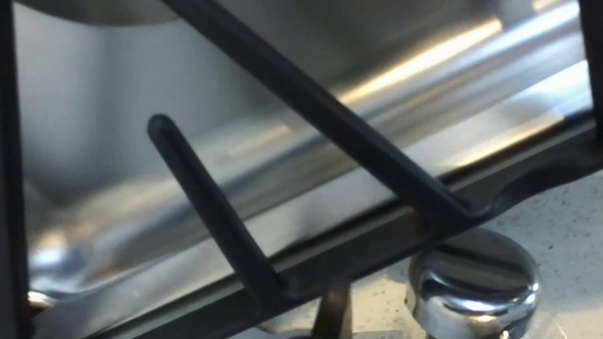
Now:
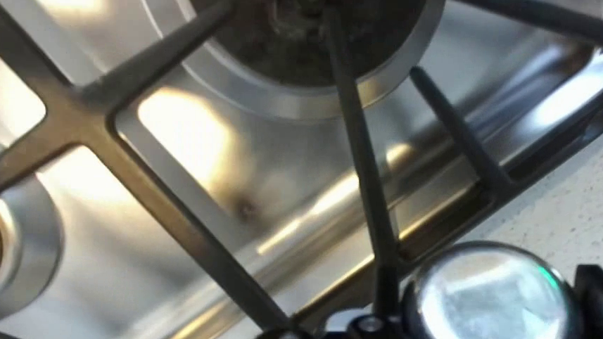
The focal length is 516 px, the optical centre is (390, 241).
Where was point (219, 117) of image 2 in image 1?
out of view
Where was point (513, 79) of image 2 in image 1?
out of view
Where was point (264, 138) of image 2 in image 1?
out of view
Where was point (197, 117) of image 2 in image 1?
out of view
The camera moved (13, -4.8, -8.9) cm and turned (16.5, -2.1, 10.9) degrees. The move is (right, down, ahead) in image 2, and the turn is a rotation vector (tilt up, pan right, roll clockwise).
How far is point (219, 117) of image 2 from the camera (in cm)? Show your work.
In image 1: out of view, so can't triangulate
Depth by eye ≈ 26.5 cm
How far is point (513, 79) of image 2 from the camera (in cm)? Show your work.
In image 1: out of view, so can't triangulate
Depth by eye ≈ 28.7 cm
